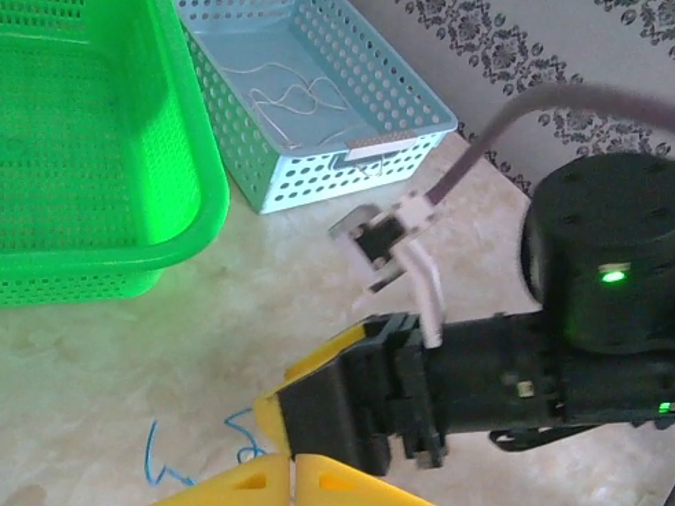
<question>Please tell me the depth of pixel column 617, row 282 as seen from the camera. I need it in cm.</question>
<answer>About 19.8 cm</answer>
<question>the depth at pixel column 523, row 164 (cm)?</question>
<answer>About 72.6 cm</answer>
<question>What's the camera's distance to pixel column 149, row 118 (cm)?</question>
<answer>About 45.4 cm</answer>
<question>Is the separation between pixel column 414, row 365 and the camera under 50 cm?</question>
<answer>Yes</answer>
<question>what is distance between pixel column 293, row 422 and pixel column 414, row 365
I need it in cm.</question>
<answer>About 6.5 cm</answer>
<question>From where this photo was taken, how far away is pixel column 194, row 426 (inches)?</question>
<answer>About 13.5 in</answer>
